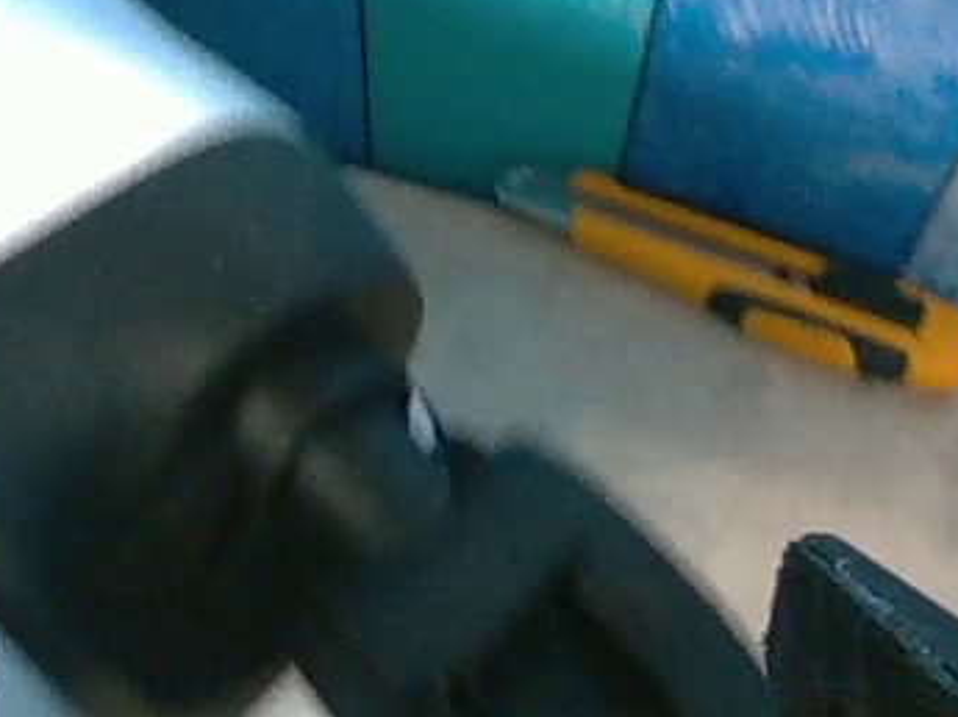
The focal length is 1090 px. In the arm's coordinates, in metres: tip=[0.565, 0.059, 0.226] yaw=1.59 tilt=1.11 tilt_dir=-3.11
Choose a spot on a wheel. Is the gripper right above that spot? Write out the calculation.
Wheel: pixel (656, 643)
Where the gripper would land: (390, 684)
Error right in the picture ≈ 0.031 m
Error up in the picture ≈ 0.004 m
Picture right, in the arm's axes = (cos(yaw), sin(yaw)) = (cos(1.59), sin(1.59)) = (-0.019, 1.000)
Picture up, in the arm's axes = (-sin(yaw), cos(yaw)) = (-1.000, -0.019)
Move = error right × picture right + error up × picture up = 0.031 × (-0.019, 1.000) + 0.004 × (-1.000, -0.019) = (-0.005, 0.031) m
New position = tip + move = (0.565, 0.059) + (-0.005, 0.031) = (0.560, 0.090) m
Distance to move = √((-0.005)² + 0.031²) = 0.031 m
Lined up (within 0.02 m)? 0.031 ≥ 0.02, so no
